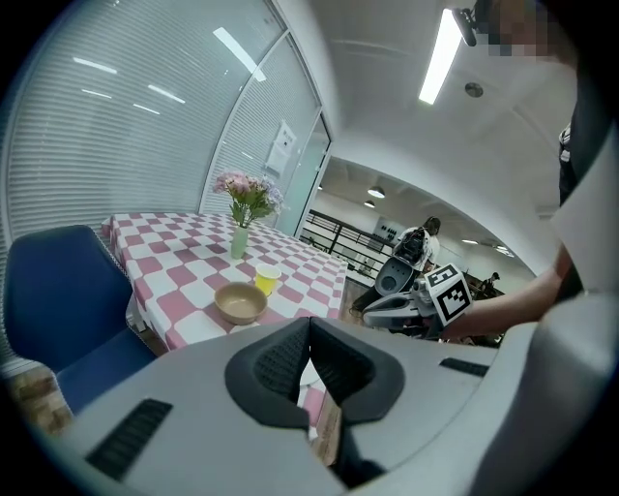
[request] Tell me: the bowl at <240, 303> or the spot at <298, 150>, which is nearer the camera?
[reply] The bowl at <240, 303>
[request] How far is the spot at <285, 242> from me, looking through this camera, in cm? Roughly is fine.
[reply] 101 centimetres
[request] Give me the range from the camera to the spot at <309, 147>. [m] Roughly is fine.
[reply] 1.97 metres
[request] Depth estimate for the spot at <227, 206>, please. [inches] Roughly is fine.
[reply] 44 inches
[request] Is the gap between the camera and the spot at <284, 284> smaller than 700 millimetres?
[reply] Yep
